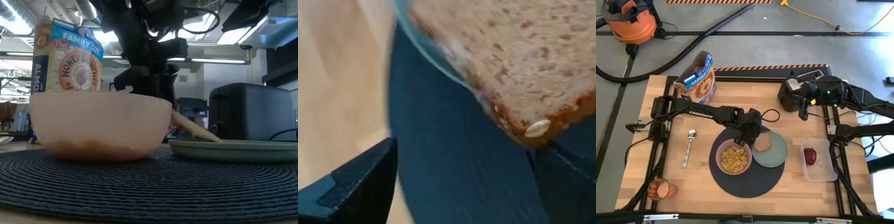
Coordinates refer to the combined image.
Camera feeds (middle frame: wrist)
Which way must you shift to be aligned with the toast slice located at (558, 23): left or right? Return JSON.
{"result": "right"}
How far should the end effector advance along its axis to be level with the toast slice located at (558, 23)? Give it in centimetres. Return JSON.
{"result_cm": 1.7}
